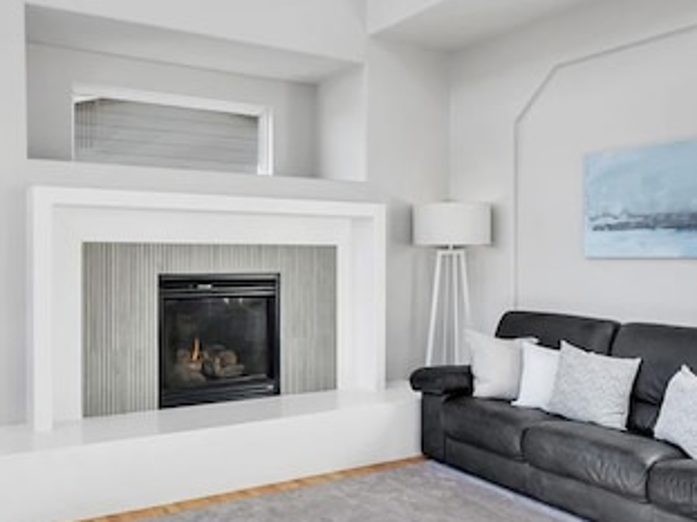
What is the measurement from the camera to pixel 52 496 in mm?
3119

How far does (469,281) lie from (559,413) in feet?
5.09

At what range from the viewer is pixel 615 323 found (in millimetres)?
4113

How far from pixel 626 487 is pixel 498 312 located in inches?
76.3

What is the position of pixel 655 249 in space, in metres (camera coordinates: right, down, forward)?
(1.66, -0.07, 4.19)

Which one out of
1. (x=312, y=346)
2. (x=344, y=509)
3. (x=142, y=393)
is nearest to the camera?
(x=344, y=509)

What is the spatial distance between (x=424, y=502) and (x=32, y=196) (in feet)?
8.12

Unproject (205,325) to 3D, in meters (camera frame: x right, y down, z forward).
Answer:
(-0.93, 0.41, 4.43)

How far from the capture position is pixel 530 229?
488cm

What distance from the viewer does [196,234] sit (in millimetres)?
4205

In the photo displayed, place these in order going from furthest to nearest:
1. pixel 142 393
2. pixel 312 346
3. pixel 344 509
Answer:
pixel 312 346
pixel 142 393
pixel 344 509

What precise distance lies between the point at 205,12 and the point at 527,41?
2.14 meters

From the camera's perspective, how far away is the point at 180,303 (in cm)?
430

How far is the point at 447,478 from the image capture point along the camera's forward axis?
4008mm

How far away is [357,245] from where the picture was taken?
16.0 ft

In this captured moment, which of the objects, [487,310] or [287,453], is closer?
[287,453]

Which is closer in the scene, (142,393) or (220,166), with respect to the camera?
(142,393)

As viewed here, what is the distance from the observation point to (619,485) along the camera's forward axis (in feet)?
10.6

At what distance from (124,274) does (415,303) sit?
7.11ft

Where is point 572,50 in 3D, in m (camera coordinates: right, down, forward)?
(1.35, -1.30, 4.57)

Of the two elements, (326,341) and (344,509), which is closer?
(344,509)

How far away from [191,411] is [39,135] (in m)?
1.87

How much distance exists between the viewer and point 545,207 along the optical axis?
4788 millimetres
